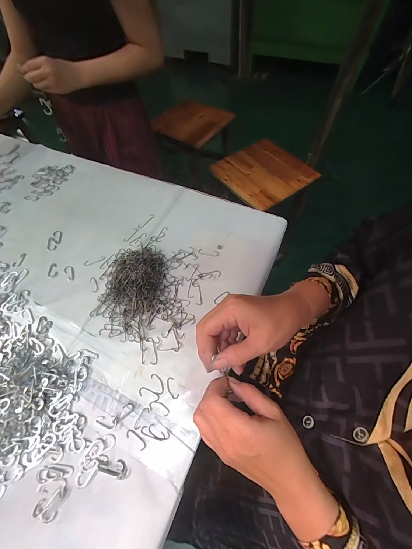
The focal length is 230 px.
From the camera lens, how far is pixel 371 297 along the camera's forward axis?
21.5 centimetres

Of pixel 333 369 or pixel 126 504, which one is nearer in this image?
pixel 333 369

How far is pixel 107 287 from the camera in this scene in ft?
1.42

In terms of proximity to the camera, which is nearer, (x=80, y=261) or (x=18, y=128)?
(x=80, y=261)

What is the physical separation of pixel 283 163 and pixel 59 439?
985mm

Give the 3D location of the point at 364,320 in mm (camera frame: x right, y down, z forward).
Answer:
(150, 43, 220)

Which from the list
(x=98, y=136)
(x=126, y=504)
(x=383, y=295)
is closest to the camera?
(x=383, y=295)

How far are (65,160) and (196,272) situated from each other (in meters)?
0.53

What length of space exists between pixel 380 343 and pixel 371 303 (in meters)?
0.04

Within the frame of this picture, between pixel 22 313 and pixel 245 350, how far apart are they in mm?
438

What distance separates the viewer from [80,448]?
0.33 meters

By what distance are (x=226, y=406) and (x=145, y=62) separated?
30.95 inches

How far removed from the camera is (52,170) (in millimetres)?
633

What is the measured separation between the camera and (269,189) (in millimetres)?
818

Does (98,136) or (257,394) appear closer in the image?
(257,394)

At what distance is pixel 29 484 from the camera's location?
313 millimetres

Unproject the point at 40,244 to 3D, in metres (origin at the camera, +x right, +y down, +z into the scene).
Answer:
(-0.370, -0.068, 0.520)

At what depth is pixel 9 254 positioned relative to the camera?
0.51 metres

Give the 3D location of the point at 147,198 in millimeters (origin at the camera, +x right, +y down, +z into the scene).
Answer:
(-145, -190, 575)

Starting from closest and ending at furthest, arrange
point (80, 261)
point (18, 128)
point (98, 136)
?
1. point (80, 261)
2. point (98, 136)
3. point (18, 128)

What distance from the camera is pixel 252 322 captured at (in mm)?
224

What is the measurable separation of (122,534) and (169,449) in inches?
3.93

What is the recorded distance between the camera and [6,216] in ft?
1.85
